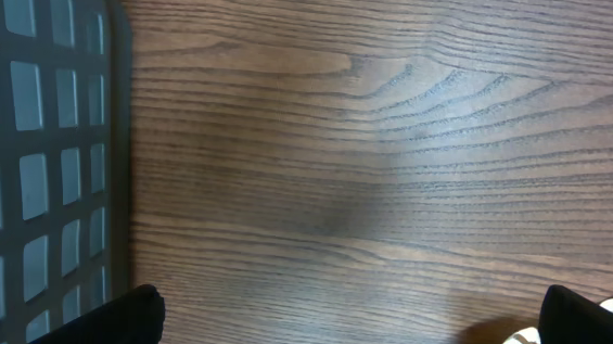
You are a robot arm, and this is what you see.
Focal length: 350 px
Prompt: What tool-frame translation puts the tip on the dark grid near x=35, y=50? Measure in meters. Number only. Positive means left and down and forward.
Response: (+0.123, -0.058, +0.076)

